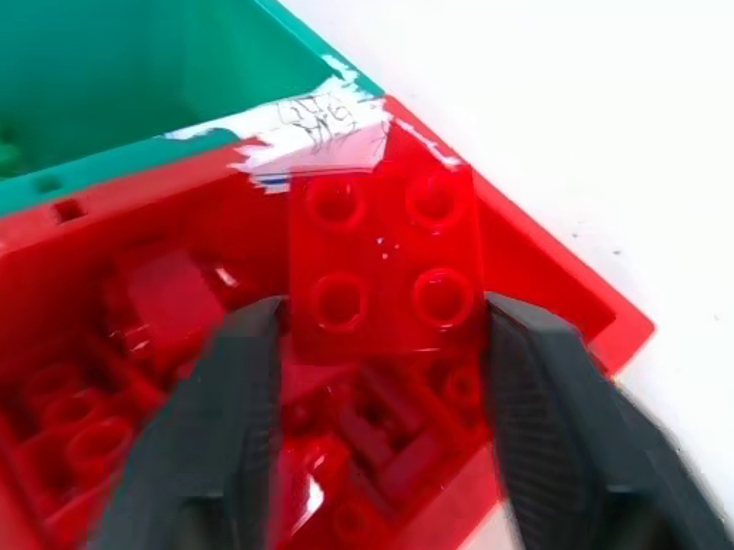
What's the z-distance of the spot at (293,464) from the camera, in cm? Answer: Approximately 14.2 cm.
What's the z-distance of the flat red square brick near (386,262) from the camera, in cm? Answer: Approximately 9.3 cm.
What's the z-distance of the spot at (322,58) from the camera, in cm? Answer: Approximately 21.2 cm.
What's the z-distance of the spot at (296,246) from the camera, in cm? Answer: Approximately 9.2 cm.
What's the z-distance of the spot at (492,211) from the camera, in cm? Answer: Approximately 19.4 cm.
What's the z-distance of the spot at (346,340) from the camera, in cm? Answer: Approximately 9.1 cm.
